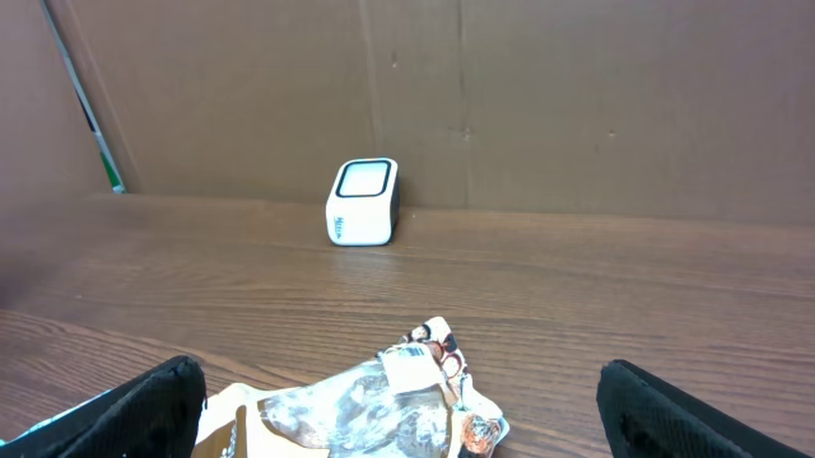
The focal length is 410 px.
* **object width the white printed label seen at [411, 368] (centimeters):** 3.7
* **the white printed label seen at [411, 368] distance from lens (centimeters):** 30.9
